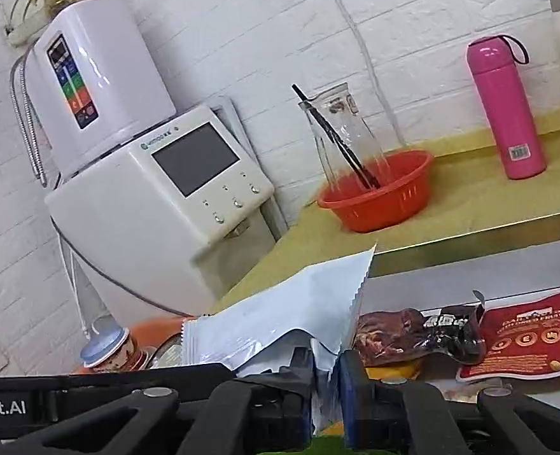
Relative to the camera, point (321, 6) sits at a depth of 71.8 centimeters.
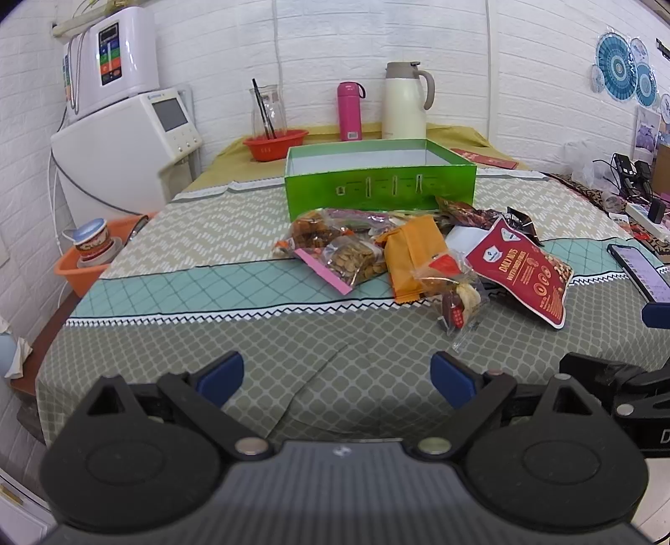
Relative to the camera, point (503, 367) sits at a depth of 20.5 centimeters.
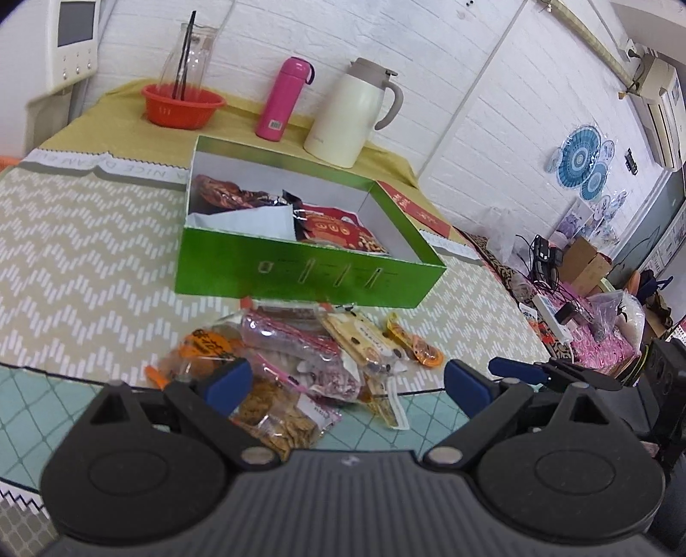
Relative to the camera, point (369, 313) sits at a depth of 34.1 centimeters.
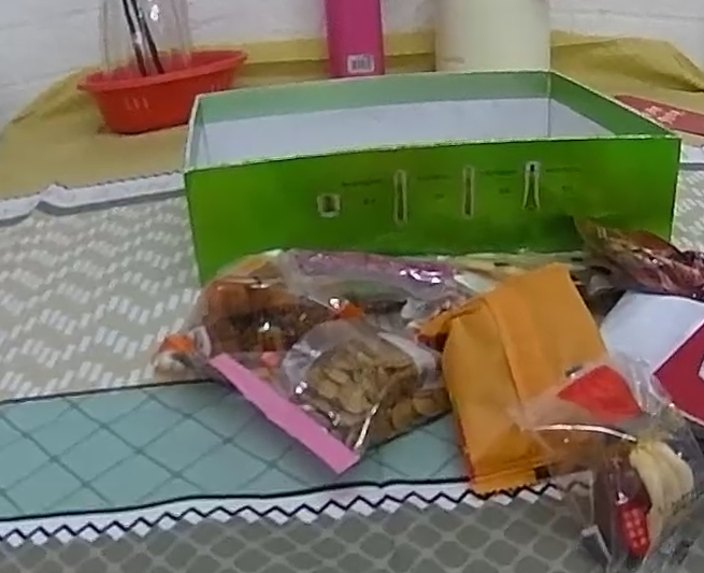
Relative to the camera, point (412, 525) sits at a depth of 25.4 centimeters.
